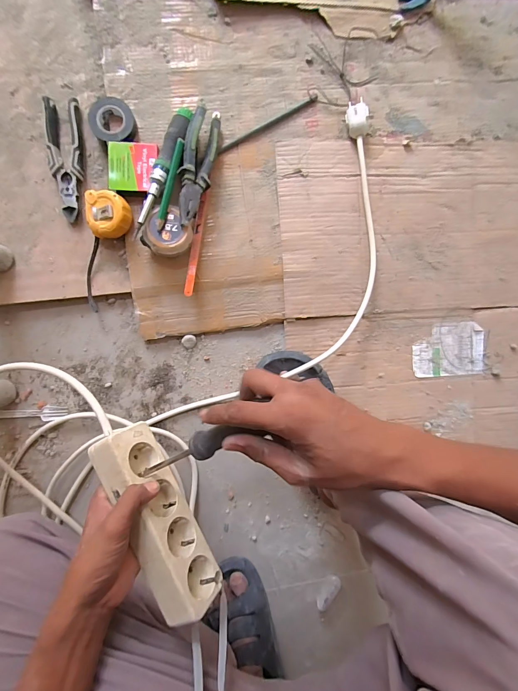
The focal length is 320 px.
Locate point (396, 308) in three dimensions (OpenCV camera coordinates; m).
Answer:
(0.247, -0.066, 0.583)

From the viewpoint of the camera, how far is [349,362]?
585mm

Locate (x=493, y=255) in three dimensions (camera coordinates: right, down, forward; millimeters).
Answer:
(428, -164, 592)

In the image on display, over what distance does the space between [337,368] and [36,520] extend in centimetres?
47.9

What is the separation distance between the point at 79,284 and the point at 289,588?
25.57 inches

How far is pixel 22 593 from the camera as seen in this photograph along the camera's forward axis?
0.313 meters

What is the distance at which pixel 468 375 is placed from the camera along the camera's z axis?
2.005 ft

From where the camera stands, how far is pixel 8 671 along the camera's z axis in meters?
0.305

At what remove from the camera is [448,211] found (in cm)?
57.4

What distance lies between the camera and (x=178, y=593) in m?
0.311

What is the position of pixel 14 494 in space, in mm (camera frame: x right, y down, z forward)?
(-404, 246, 536)

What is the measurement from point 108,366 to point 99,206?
253 millimetres

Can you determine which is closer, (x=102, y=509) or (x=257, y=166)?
(x=102, y=509)

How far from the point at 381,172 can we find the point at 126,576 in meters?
0.669

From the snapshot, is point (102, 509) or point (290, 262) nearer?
point (102, 509)

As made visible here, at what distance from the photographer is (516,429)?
0.630 m

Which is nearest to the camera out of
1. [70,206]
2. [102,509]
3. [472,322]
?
[102,509]

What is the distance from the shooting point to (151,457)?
0.372m

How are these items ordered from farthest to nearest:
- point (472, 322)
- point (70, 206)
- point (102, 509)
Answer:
point (472, 322) > point (70, 206) > point (102, 509)

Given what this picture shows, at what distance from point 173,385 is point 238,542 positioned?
308 mm

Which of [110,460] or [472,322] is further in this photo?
[472,322]

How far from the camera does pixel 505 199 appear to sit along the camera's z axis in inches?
22.56

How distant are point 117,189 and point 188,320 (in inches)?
8.91
